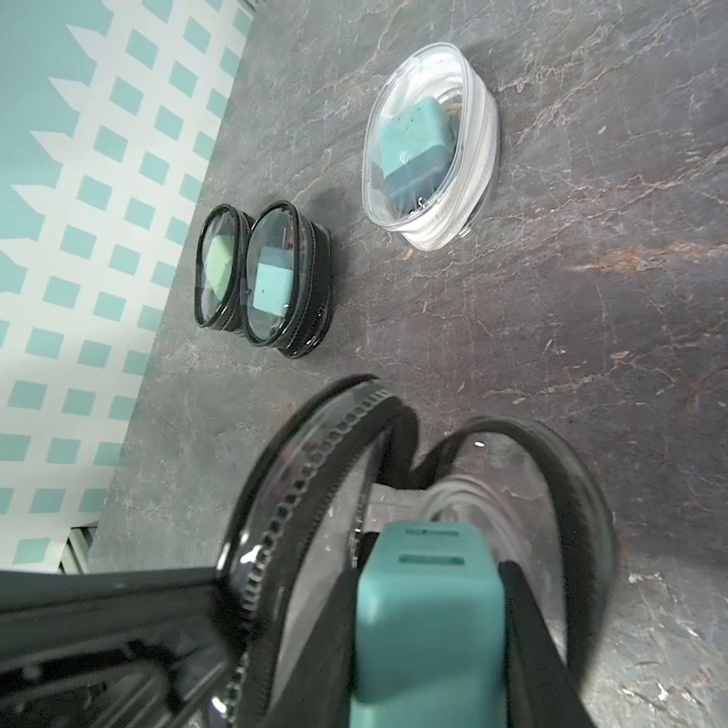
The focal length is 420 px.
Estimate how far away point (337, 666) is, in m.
0.07
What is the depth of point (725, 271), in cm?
15.8
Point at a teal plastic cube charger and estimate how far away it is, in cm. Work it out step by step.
Location: (429, 688)
Opposite edges: (355, 637), (505, 637)
Span in pixels = 505 - 355 = 150 px
Actual span ≈ 2.6 cm
Distance = focal length × actual span / span in pixels = 420 × 2.6 / 150 = 7.3 cm
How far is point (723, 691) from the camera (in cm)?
13.5
